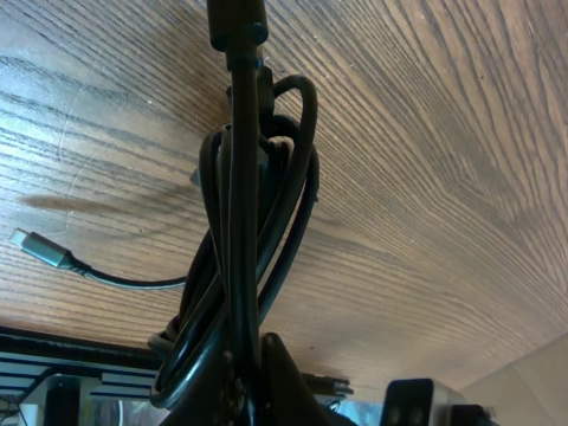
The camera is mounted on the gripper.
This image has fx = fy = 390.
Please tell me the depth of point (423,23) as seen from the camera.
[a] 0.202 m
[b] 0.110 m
a
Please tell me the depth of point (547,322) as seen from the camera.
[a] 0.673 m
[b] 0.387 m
a
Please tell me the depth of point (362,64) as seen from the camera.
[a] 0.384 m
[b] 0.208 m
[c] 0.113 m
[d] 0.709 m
b
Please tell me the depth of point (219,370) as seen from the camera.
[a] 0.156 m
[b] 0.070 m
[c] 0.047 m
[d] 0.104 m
b
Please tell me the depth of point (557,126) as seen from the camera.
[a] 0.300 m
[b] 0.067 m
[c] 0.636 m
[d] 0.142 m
a
